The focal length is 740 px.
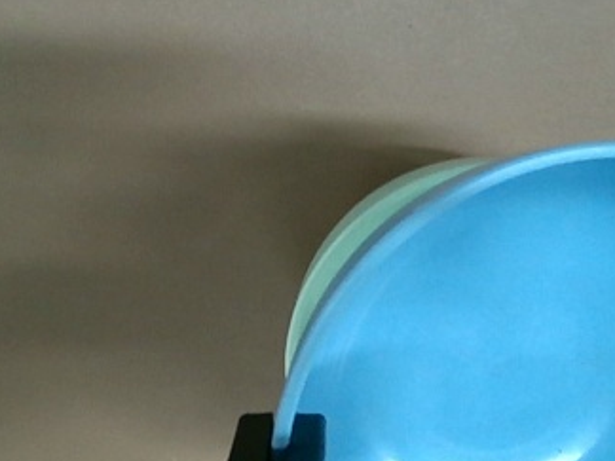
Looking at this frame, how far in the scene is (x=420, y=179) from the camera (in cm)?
22.0

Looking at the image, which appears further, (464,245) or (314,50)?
(314,50)

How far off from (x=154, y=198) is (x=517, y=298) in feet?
0.482

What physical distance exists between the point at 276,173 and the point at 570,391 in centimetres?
13.4

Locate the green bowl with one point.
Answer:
(340, 243)

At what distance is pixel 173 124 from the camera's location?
0.266m

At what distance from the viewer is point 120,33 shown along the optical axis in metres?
0.252

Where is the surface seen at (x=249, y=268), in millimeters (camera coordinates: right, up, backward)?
(-22, -14, -289)

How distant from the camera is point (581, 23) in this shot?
0.268 metres

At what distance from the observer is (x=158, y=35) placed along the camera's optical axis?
254mm

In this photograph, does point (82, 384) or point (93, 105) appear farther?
point (82, 384)

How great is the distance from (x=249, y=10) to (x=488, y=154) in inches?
4.19

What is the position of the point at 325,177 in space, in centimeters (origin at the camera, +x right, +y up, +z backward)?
(0.7, 2.0, -27.9)

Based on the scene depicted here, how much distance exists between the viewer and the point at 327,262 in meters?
0.221

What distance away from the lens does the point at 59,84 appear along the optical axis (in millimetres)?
257

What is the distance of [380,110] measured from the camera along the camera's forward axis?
272 millimetres

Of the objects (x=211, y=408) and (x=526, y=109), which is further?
(x=211, y=408)

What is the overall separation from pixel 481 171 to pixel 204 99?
15.0cm
